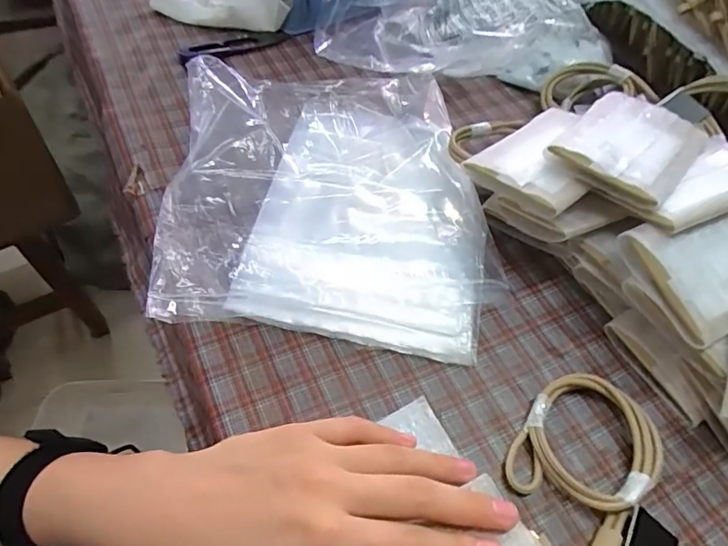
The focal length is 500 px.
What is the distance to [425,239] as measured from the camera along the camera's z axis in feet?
1.235

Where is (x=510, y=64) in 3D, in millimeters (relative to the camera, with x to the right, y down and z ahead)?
(141, -201, 489)

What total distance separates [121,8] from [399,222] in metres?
0.426

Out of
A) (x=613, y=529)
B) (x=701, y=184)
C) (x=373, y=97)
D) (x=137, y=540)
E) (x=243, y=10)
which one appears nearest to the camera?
(x=137, y=540)

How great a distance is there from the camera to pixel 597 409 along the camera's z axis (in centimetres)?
31.9

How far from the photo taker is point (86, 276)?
1.148 meters

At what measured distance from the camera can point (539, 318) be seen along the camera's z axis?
35.2cm

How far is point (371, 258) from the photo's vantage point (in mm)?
351

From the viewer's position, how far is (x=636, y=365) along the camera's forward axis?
33.9cm

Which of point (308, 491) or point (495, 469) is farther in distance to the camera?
point (495, 469)

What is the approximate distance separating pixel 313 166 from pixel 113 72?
219 millimetres

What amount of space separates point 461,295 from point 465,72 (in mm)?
251

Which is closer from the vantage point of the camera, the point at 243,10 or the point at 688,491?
the point at 688,491

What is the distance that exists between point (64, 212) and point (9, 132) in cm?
14.2

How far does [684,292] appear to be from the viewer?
0.298m

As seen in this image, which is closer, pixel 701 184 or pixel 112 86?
pixel 701 184

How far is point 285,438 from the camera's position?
0.266 metres

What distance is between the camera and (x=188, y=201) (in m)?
0.361

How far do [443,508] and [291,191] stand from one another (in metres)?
0.245

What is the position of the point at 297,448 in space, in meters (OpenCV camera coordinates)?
(-0.034, 0.091, 0.258)

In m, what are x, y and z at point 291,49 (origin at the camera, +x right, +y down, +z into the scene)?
(-0.075, -0.231, 0.517)

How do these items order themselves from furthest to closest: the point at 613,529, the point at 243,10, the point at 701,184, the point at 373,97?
the point at 243,10
the point at 373,97
the point at 701,184
the point at 613,529

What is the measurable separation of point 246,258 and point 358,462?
0.159 meters
